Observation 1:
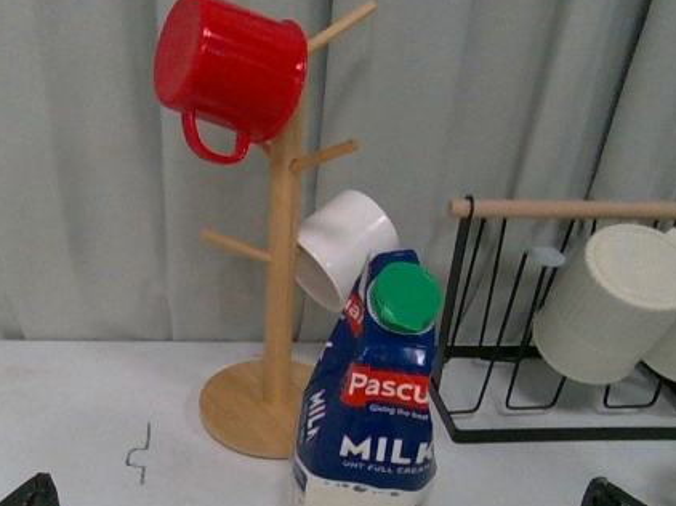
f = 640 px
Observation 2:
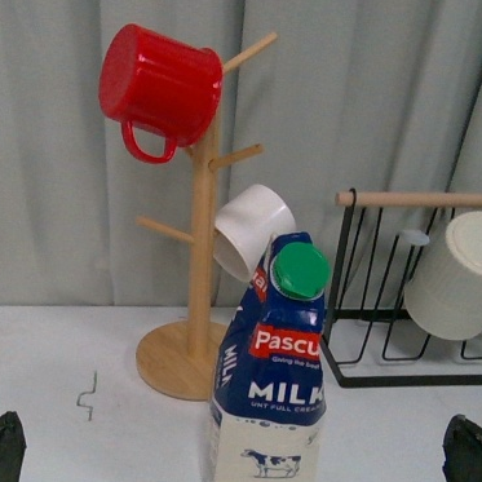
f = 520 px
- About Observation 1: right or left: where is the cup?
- left
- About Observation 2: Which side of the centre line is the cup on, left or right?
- left
